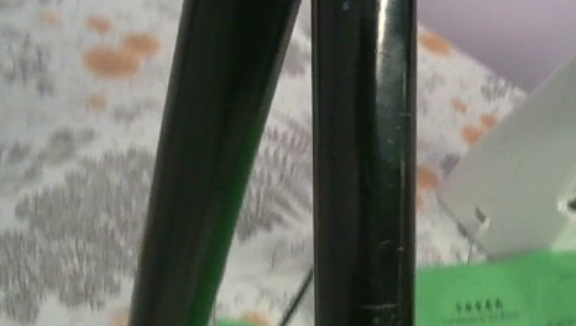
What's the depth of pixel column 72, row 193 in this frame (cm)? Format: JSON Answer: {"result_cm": 38.6}
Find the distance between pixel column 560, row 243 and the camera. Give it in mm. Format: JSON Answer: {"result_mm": 416}
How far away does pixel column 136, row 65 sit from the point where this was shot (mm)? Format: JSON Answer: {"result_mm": 506}
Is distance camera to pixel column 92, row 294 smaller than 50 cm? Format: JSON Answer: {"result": true}
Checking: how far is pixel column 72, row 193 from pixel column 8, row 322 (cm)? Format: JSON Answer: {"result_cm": 9.3}
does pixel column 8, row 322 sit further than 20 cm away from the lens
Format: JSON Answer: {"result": true}
